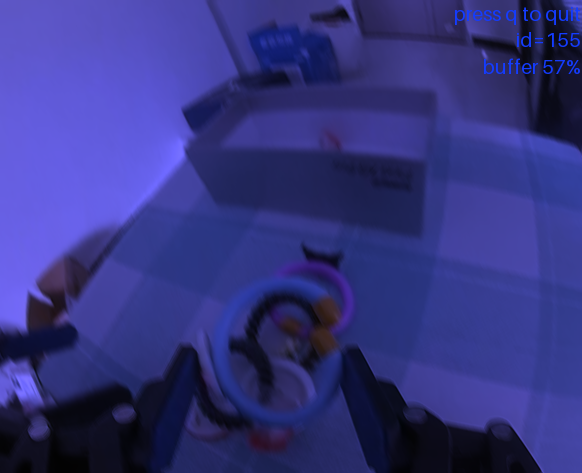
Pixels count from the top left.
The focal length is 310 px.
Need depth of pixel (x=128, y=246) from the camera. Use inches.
about 10.8 inches
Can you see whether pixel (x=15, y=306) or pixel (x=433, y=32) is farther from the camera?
pixel (x=433, y=32)
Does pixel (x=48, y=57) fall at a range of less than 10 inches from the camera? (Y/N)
N
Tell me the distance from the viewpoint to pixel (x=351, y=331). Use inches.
about 6.6 inches
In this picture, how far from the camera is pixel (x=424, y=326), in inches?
about 6.2 inches
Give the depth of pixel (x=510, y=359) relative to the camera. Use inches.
about 5.0 inches
